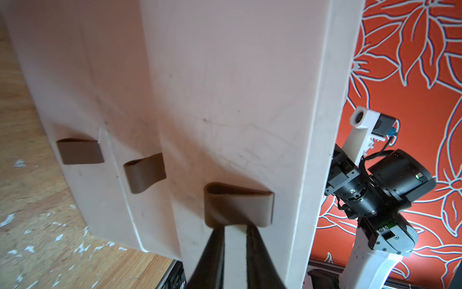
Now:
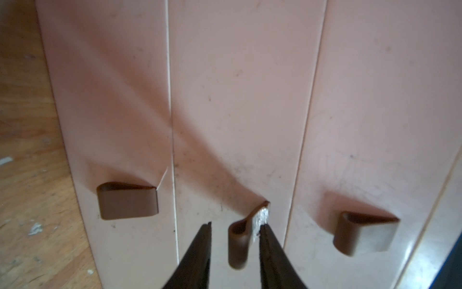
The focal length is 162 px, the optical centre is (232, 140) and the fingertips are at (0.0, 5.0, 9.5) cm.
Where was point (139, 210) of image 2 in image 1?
[88, 158]
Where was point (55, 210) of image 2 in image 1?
[34, 153]
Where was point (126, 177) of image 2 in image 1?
[79, 134]
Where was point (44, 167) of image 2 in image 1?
[21, 121]
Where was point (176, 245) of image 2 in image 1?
[122, 187]
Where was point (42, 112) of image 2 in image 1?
[15, 80]
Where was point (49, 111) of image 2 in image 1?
[20, 80]
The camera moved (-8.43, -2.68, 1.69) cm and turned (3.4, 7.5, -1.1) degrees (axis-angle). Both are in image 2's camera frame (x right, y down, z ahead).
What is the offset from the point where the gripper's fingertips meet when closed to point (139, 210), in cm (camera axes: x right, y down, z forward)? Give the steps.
In image 1: (88, 158)
Lens distortion: small
With the camera's turn undone = (88, 158) rotated by (-3.4, -7.5, 1.1) degrees = (43, 168)
Disparity in x = 43 − 139 = -96 px
Pixels from centre = 43 − 232 = -189 px
Depth = (focal length × move right − pixels from centre × move ahead) / disparity = (162 × (-8.43) − (-189) × 1.69) / (-96) = (-1365.66 − (-319.41)) / (-96) = -1046.25 / (-96) = 10.9 cm
Right of the camera ≈ -6.3 cm
Down from the camera ≈ 4.4 cm
From the fingertips = (right, down, depth) − fingertips = (-6.3, 4.4, 10.9) − (0.0, 5.0, 9.5) = (-6.3, -0.6, 1.4) cm
Would the fingertips close on that exact spot? no
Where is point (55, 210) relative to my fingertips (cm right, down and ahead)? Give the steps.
In image 1: (34, 153)
Lens distortion: small
With the camera's turn undone = (34, 153) rotated by (-3.4, -7.5, 1.1) degrees = (-32, 162)
Disparity in x = -32 − 55 = -87 px
Pixels from centre = -32 − 232 = -264 px
Depth = (focal length × move right − pixels from centre × move ahead) / disparity = (162 × (-8.43) − (-264) × 1.69) / (-87) = (-1365.66 − (-446.16)) / (-87) = -919.5 / (-87) = 10.6 cm
Right of the camera ≈ -11.7 cm
Down from the camera ≈ 4.3 cm
From the fingertips = (right, down, depth) − fingertips = (-11.7, 4.3, 10.6) − (0.0, 5.0, 9.5) = (-11.7, -0.7, 1.1) cm
Would the fingertips close on that exact spot? no
